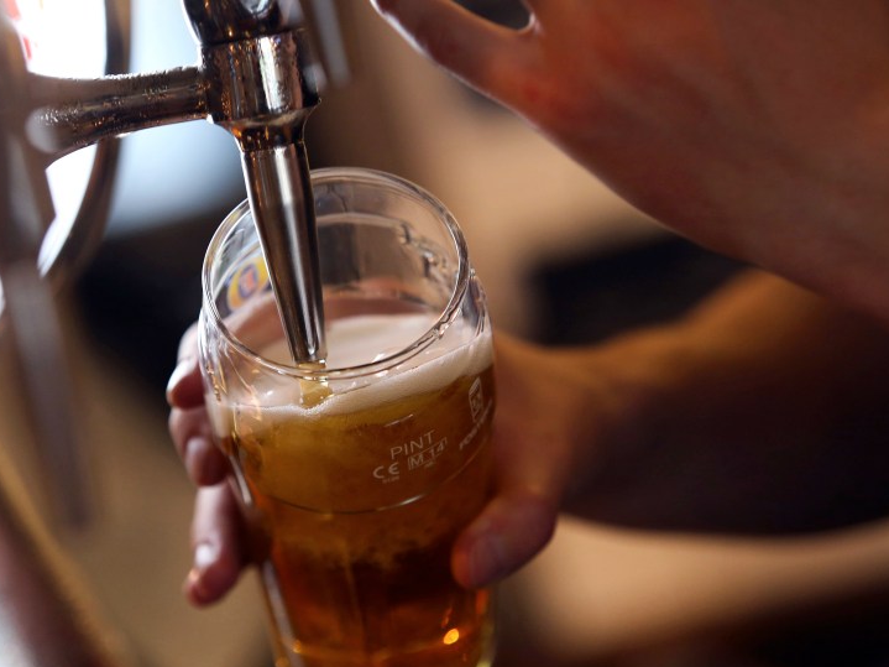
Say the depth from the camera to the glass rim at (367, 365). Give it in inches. It's 18.8 in away.
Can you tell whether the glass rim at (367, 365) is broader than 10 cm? No
